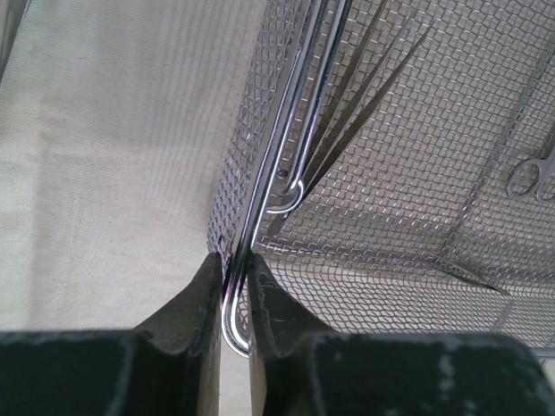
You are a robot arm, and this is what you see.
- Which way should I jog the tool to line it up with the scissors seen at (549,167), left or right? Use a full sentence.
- Relative to the end effector, the scissors seen at (549,167) falls on the right.
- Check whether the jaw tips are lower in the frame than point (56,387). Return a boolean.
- False.
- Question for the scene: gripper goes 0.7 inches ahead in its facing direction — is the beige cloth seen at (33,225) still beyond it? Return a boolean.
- True
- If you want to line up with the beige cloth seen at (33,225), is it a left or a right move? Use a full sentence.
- In this image, the beige cloth seen at (33,225) sits on the gripper's left.
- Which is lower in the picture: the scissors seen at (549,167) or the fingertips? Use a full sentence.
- The fingertips are lower in the picture.
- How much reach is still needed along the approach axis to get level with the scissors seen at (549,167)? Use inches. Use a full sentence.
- In the gripper's forward direction, the gap from the tips to the scissors seen at (549,167) measures 4.2 inches.
